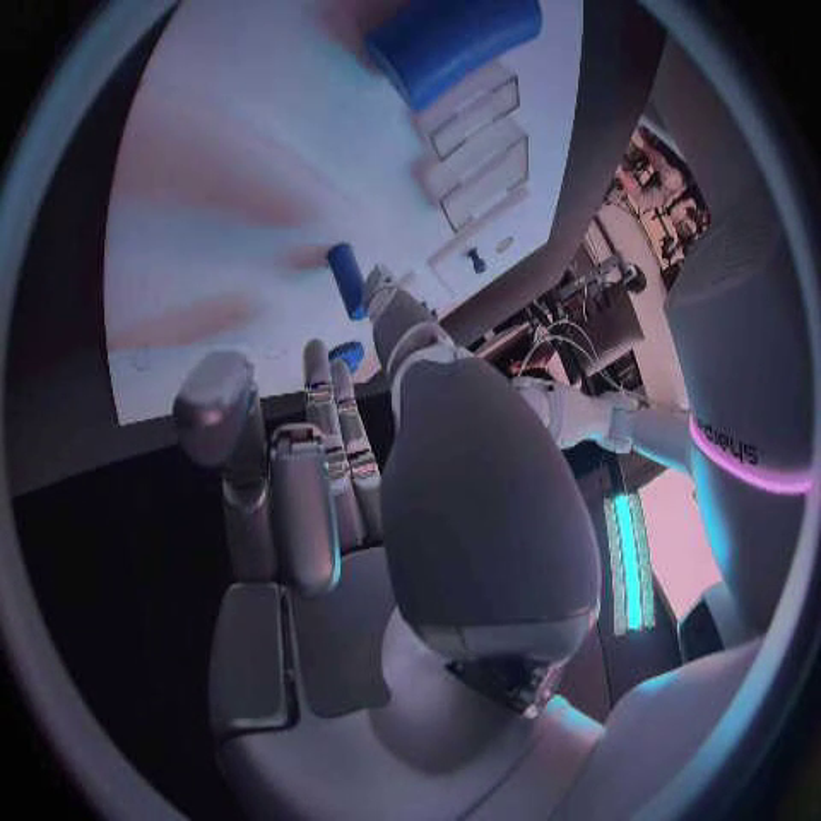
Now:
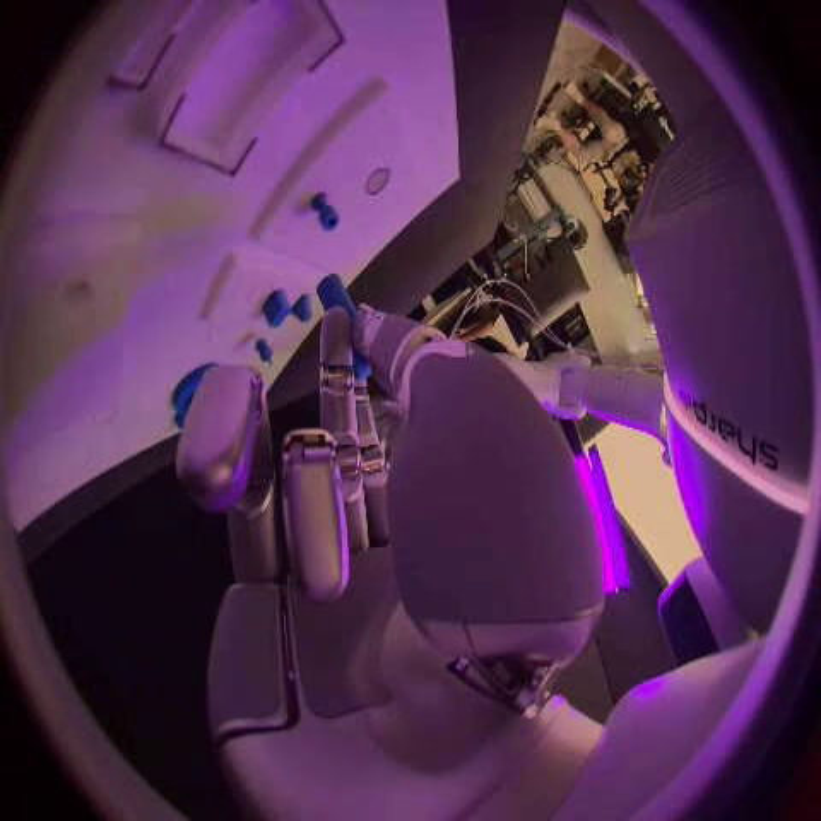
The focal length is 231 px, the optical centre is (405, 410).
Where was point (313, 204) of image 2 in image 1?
[471, 255]
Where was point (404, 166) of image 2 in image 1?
[520, 236]
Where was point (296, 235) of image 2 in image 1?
[451, 270]
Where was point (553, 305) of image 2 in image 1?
[609, 349]
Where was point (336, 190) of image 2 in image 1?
[484, 249]
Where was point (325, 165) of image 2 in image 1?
[484, 232]
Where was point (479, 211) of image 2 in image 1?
[555, 263]
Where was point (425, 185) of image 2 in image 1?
[526, 247]
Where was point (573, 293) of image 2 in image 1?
[628, 340]
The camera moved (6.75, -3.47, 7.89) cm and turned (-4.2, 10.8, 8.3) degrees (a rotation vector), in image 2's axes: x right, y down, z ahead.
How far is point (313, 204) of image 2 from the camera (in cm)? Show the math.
Match in image 1: (471, 255)
Lens distortion: too large to triangulate
Estimated depth ≈ 12.3 cm
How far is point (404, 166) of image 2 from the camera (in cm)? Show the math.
Match in image 1: (520, 236)
Lens distortion: too large to triangulate
Estimated depth ≈ 15.0 cm
